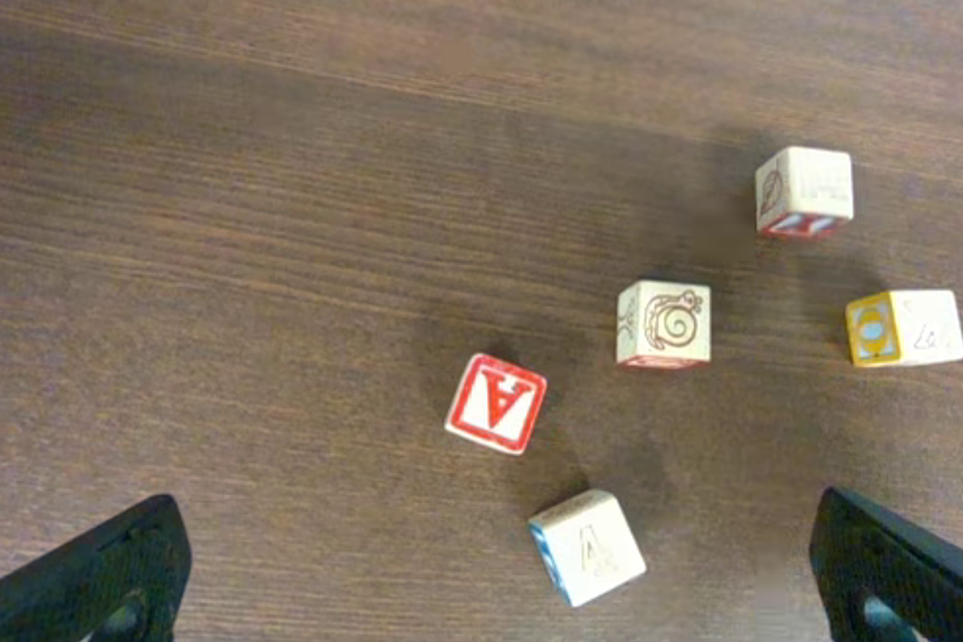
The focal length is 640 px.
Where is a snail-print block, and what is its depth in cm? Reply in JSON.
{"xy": [663, 309], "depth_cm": 25.8}
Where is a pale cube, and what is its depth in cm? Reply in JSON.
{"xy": [584, 536], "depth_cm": 23.5}
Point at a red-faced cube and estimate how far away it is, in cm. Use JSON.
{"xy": [500, 391], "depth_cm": 24.3}
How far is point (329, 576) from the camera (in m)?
0.248
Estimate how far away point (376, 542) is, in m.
0.253
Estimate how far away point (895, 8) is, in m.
0.353
